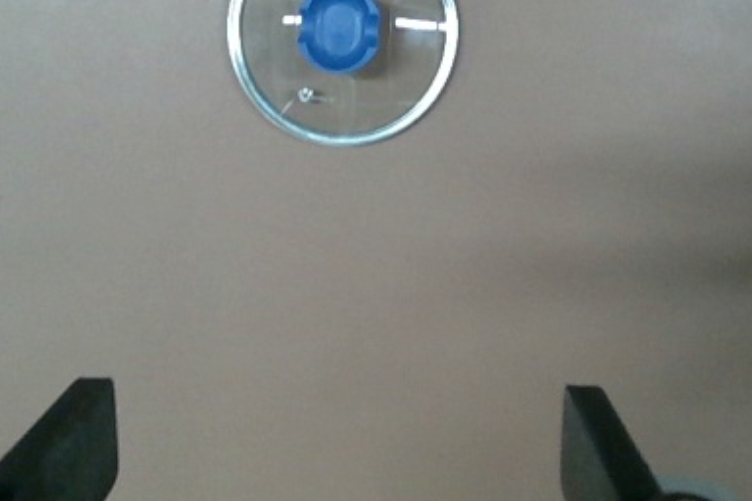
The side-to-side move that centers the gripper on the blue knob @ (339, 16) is 0.02 m to the left.
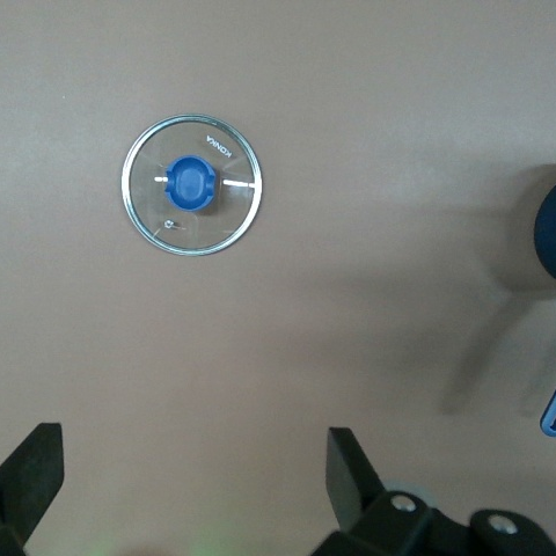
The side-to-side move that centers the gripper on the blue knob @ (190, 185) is 0.03 m to the left.
